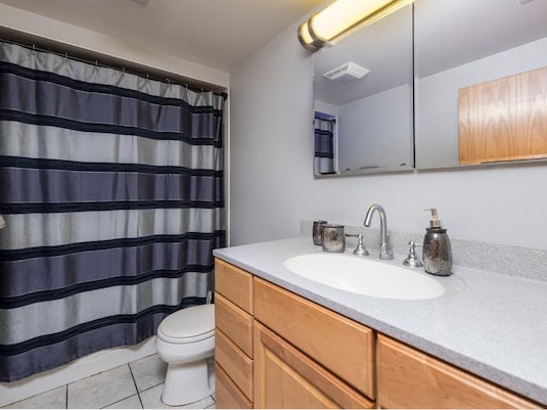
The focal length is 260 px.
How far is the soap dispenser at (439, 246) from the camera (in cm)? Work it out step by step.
Edges: (436, 208), (436, 275)
Real size ≈ 21.1 cm
Size in the image = 275 − 208 = 67 px
Depth = focal length × real size ÷ size in the image = 260 × 21.1 ÷ 67 = 81.9 cm
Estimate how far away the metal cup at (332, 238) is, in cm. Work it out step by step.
Edges: (333, 224), (333, 253)
Real size ≈ 12.5 cm
Size in the image = 253 − 224 = 29 px
Depth = focal length × real size ÷ size in the image = 260 × 12.5 ÷ 29 = 112.1 cm
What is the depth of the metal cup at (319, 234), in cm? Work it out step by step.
Edges: (322, 220), (315, 245)
Real size ≈ 12.6 cm
Size in the image = √((322 − 315)² + (245 − 220)²) = 26 px
Depth = focal length × real size ÷ size in the image = 260 × 12.6 ÷ 26 = 126.0 cm
